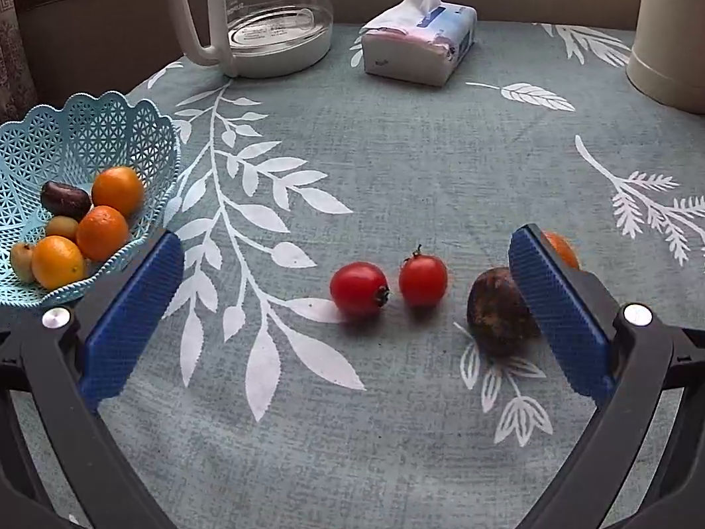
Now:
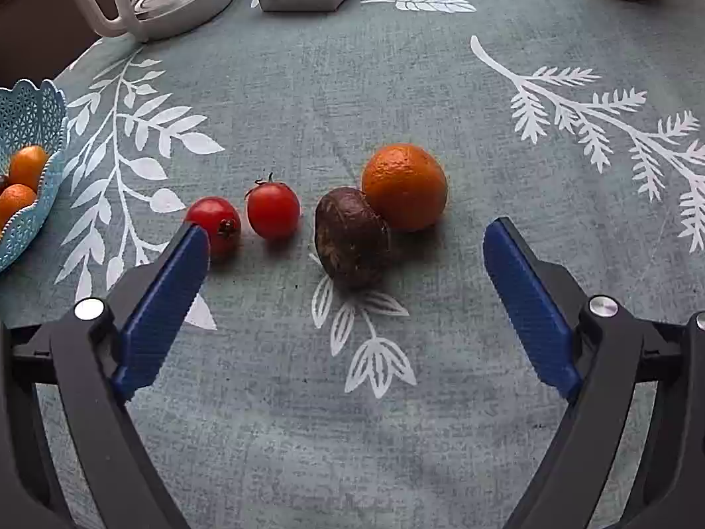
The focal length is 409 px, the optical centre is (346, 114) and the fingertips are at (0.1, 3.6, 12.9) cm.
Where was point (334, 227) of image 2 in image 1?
[504, 302]
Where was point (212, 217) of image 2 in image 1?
[369, 283]
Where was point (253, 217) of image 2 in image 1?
[405, 286]
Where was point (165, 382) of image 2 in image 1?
[306, 439]
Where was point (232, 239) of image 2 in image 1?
[383, 305]
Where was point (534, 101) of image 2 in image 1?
[630, 202]
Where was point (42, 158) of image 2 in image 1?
[136, 183]
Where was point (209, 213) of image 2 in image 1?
[366, 278]
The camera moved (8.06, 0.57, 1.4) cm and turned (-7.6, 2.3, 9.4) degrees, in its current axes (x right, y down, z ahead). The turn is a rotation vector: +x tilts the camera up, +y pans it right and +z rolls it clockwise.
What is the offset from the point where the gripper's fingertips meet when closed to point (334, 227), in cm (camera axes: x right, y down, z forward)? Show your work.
Match in image 1: (504, 302)
Lens distortion: too large to triangulate
Depth by eye ≈ 16.2 cm
Right of the camera = (x - centre x) × depth / focal length = (334 - 346) × 16.2 / 409 = -0.5 cm
Down from the camera = (y - centre y) × depth / focal length = (227 - 114) × 16.2 / 409 = 4.5 cm
Offset = (right, down, depth) - fingertips = (-0.5, 4.5, 16.2) - (0.1, 3.6, 12.9) = (-0.6, 0.9, 3.3) cm
Is that point where the fingertips would close? no
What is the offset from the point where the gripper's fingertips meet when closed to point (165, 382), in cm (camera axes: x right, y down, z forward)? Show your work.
Match in image 1: (306, 439)
Lens distortion: too large to triangulate
Depth by eye ≈ 14.1 cm
Right of the camera ≈ -8.1 cm
Down from the camera ≈ 12.0 cm
Offset = (right, down, depth) - fingertips = (-8.1, 12.0, 14.1) - (0.1, 3.6, 12.9) = (-8.2, 8.4, 1.2) cm
Is that point where the fingertips would close? no
